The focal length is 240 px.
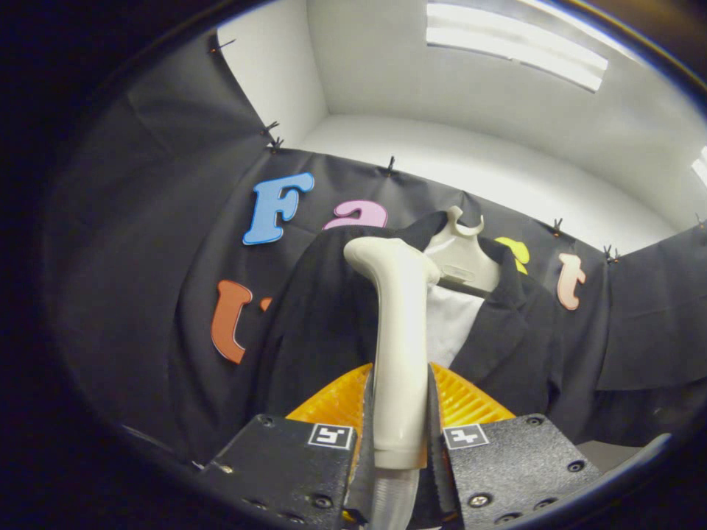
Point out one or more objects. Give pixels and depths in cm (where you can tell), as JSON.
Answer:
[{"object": "black suit jacket", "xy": [515, 331], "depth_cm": 23.2}, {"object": "black cloth wall", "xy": [148, 243]}, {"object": "ribbed hose", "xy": [392, 501]}, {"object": "pale hanger", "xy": [462, 258]}, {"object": "white garment steamer", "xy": [398, 346], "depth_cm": 11.9}]

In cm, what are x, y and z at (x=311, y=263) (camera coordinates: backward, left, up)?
(-31.0, 5.4, 0.2)

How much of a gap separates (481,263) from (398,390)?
0.273 metres

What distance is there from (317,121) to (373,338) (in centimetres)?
208.4

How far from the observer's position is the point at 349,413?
0.268 feet

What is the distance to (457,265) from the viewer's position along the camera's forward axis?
1.003ft

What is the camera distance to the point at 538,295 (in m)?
0.277

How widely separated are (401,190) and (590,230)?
41.31 inches

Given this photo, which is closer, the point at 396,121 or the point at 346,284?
the point at 346,284

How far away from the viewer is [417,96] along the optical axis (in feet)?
4.281

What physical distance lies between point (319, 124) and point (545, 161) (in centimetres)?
174.6

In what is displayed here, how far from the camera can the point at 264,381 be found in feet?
0.772

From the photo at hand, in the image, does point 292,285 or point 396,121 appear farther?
point 396,121

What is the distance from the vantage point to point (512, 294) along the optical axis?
260 mm

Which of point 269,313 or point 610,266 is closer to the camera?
point 269,313

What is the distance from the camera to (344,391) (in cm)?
10.1

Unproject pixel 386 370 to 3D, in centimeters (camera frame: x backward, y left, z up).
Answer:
(-11.1, -1.4, -6.1)

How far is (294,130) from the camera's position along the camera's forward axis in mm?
1513
